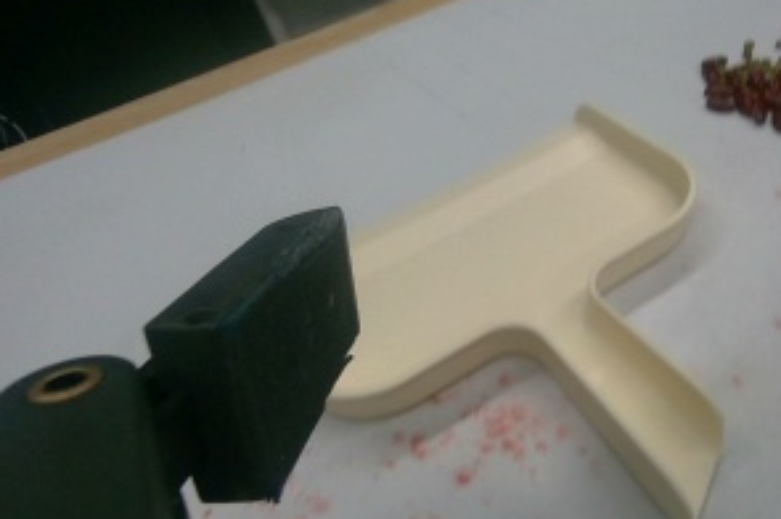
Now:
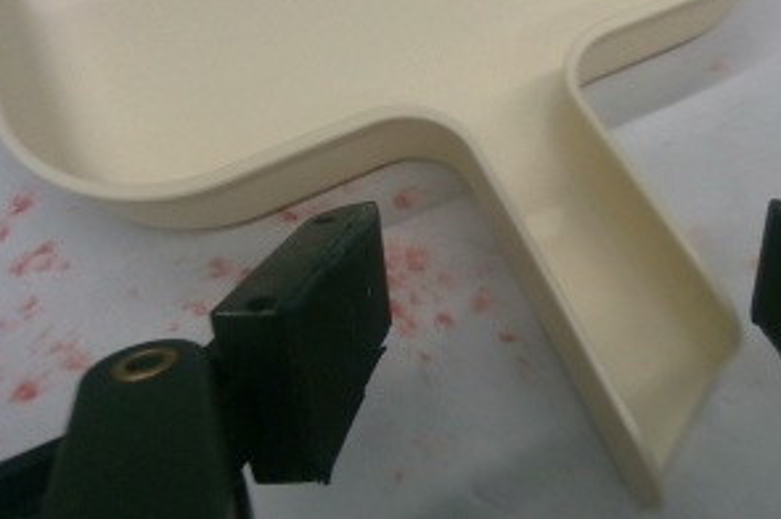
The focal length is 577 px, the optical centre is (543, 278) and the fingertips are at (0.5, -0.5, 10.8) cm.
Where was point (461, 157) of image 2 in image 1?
[536, 345]
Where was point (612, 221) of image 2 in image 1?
[636, 368]
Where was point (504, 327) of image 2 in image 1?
[579, 444]
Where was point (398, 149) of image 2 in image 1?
[497, 349]
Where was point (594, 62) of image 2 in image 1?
[606, 278]
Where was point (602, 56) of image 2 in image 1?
[610, 275]
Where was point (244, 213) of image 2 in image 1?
[411, 400]
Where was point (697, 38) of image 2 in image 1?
[668, 254]
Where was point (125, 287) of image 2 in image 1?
[345, 457]
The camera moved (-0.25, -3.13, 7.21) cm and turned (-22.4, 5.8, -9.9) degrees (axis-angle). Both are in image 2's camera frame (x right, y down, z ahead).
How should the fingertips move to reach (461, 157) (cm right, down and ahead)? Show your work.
Match in image 1: (536, 345)
Lens distortion: small
Corrected for the turn = (536, 345) rotated by (22.4, -5.8, 9.9) degrees = (484, 108)
Shift in y = 108 - 157 = -49 px
Pixels from centre = 108 - 278 = -170 px
Depth = (focal length · move down - pixels from centre · move ahead) / shift = (577 · (-3.13) - (-170) · 7.21) / (-49) = (-1806.01 - (-1225.7)) / (-49) = -580.31 / (-49) = 11.8 cm
Right of the camera = (x - centre x) · depth / focal length = (461 - 543) · 11.8 / 577 = -1.7 cm
Down from the camera = (y - centre y) · depth / focal length = (157 - 278) · 11.8 / 577 = -2.5 cm
Offset = (right, down, depth) - fingertips = (-1.7, -2.5, 11.8) - (0.5, -0.5, 10.8) = (-2.2, -2.0, 1.0) cm
Is that point where the fingertips would close? no
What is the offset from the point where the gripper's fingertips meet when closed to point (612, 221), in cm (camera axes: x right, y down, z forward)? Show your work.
Match in image 1: (636, 368)
Lens distortion: small
Corrected for the turn = (636, 368) rotated by (22.4, -5.8, 9.9) degrees = (580, 150)
Shift in y = 150 - 221 = -71 px
Pixels from centre = 150 - 278 = -128 px
Depth = (focal length · move down - pixels from centre · move ahead) / shift = (577 · (-3.13) - (-128) · 7.21) / (-71) = (-1806.01 - (-922.88)) / (-71) = -883.13 / (-71) = 12.4 cm
Right of the camera = (x - centre x) · depth / focal length = (612 - 543) · 12.4 / 577 = 1.5 cm
Down from the camera = (y - centre y) · depth / focal length = (221 - 278) · 12.4 / 577 = -1.2 cm
Offset = (right, down, depth) - fingertips = (1.5, -1.2, 12.4) - (0.5, -0.5, 10.8) = (1.0, -0.7, 1.6) cm
Is that point where the fingertips would close? no
